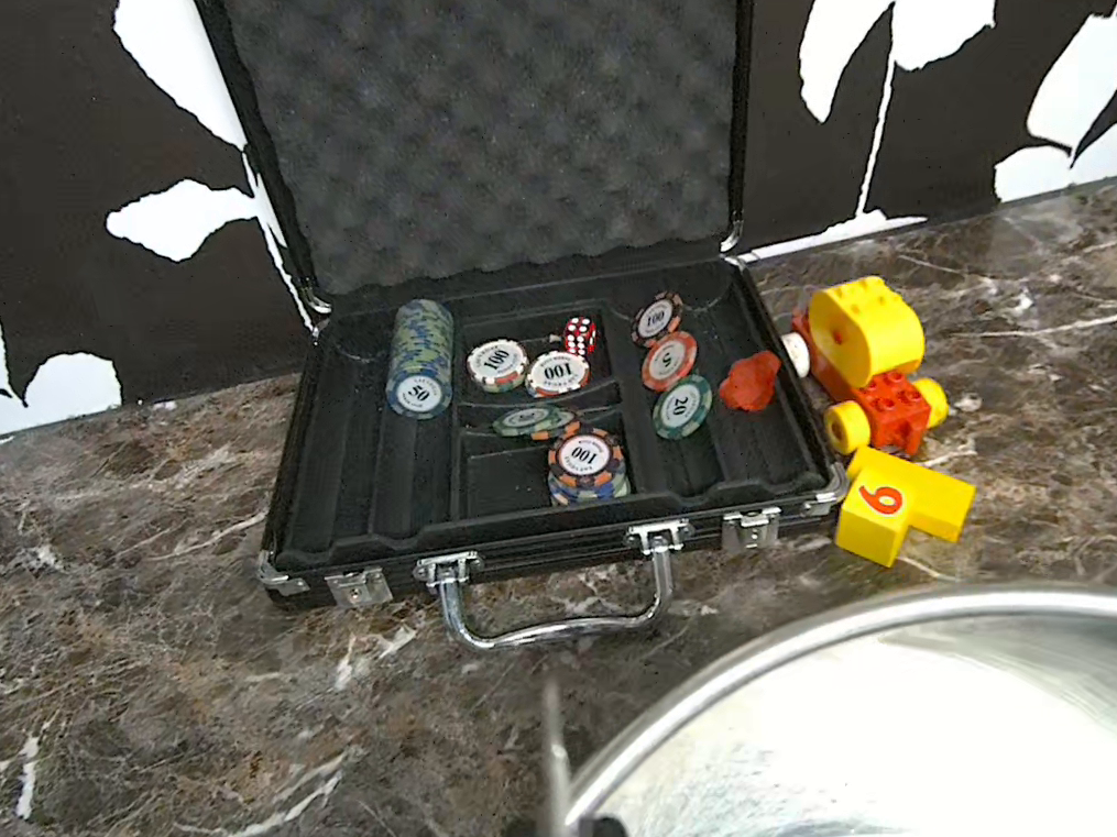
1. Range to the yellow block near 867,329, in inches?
15.4 in
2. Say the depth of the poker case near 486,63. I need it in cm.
42.5 cm
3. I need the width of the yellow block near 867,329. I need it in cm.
5.3 cm
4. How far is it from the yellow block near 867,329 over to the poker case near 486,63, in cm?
25.5 cm
